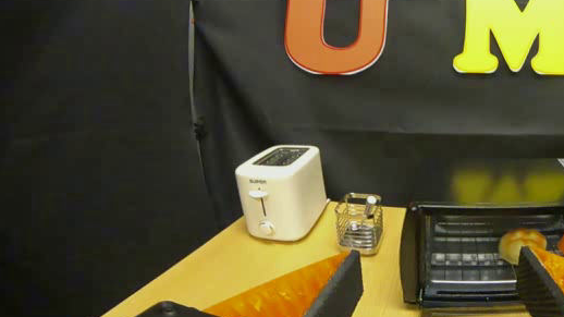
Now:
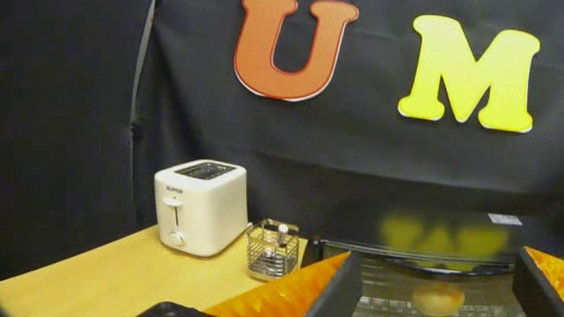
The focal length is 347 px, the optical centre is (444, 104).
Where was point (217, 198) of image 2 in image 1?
[298, 182]
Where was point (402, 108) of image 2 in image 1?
[457, 65]
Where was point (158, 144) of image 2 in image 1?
[224, 139]
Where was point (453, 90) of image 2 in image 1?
[503, 42]
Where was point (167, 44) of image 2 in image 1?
[214, 42]
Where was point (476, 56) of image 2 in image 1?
[520, 6]
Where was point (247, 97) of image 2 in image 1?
[305, 78]
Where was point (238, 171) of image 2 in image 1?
[312, 151]
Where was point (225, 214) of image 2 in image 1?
[308, 195]
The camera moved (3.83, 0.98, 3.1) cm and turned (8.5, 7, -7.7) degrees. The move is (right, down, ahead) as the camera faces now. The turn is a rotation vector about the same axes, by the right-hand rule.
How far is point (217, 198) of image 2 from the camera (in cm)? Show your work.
Same point in image 1: (298, 182)
Lens distortion: too large to triangulate
Estimated depth ≈ 47.6 cm
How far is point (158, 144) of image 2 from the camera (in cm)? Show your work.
Same point in image 1: (224, 139)
Lens distortion: too large to triangulate
Estimated depth ≈ 69.0 cm
